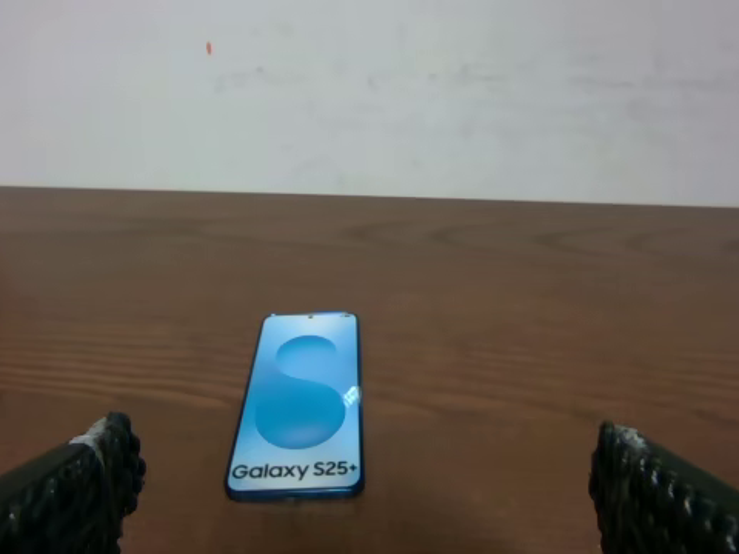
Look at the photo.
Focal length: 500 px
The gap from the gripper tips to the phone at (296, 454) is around 20 cm.
